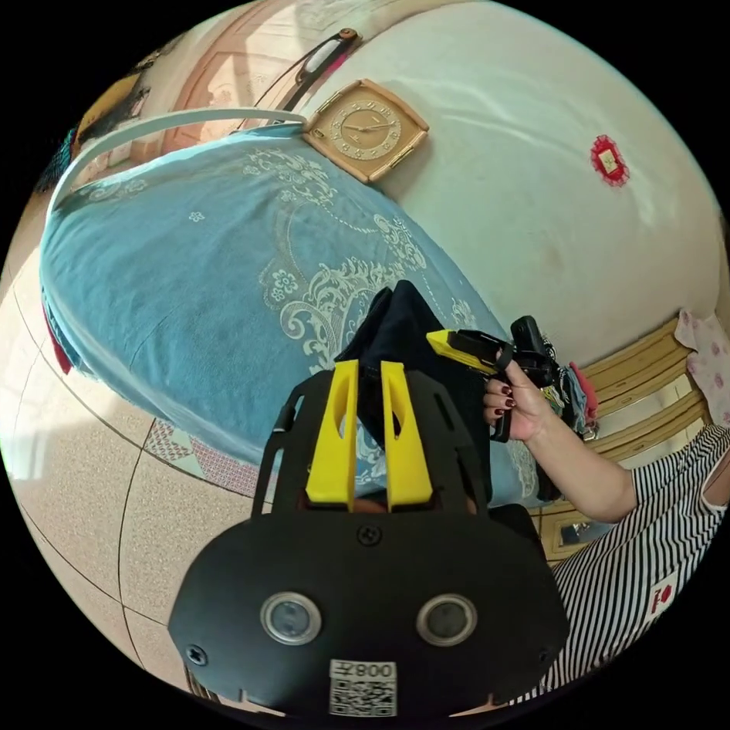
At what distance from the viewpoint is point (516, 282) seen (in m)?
1.325

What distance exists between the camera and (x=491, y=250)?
3.973 feet

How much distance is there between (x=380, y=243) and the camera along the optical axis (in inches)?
29.48

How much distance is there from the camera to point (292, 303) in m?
0.399

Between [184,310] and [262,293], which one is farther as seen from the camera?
[262,293]

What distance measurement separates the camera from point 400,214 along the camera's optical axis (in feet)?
3.506

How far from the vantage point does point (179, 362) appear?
0.784ft

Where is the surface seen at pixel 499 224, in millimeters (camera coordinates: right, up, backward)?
(840, 897, -1047)

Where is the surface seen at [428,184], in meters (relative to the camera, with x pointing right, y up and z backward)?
(0.363, 1.057, -0.987)

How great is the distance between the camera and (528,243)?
106.8cm

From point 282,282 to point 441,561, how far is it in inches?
18.02

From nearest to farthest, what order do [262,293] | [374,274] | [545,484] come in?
1. [262,293]
2. [374,274]
3. [545,484]

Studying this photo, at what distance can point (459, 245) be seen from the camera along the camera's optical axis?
4.131 feet

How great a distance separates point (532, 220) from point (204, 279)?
165.4 centimetres

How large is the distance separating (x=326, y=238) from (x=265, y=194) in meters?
0.229

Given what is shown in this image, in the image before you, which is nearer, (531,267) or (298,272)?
(298,272)

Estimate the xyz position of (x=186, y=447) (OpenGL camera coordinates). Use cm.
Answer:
(-78.5, -34.9, -71.7)

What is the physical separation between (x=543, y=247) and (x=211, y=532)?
8.145ft

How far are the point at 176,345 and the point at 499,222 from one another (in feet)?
5.299

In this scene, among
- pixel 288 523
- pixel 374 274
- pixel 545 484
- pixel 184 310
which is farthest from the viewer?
pixel 545 484

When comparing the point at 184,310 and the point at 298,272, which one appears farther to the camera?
the point at 298,272

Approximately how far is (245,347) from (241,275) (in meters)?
0.147

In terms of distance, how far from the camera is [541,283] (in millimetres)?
1256
